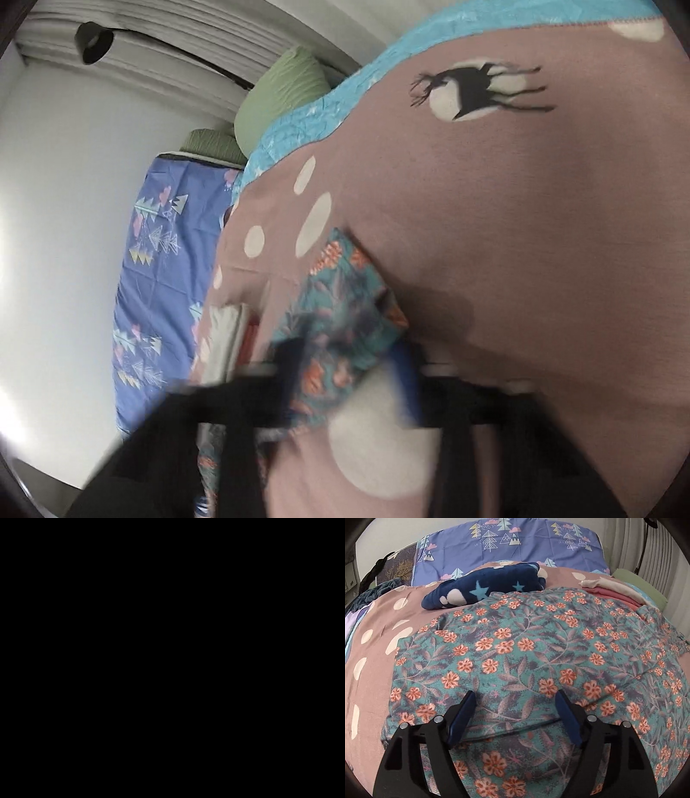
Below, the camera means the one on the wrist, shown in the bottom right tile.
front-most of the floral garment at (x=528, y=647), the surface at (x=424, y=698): The surface at (x=424, y=698).
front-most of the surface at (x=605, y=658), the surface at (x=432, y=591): The surface at (x=605, y=658).
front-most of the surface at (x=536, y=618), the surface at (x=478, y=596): The surface at (x=536, y=618).
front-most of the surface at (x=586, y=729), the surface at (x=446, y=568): The surface at (x=586, y=729).
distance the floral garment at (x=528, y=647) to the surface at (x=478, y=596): 0.235 m.
